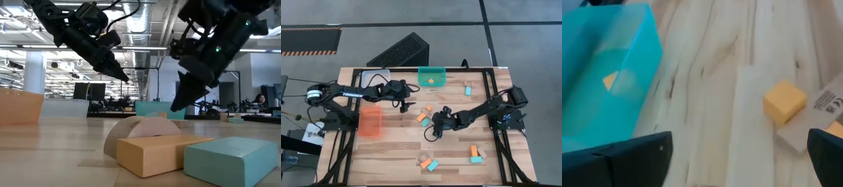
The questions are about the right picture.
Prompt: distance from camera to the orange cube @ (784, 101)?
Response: roughly 220 millimeters

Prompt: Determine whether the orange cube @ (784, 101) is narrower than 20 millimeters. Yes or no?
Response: no

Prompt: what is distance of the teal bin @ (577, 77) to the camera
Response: roughly 313 millimeters

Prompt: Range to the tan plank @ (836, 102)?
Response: roughly 240 millimeters

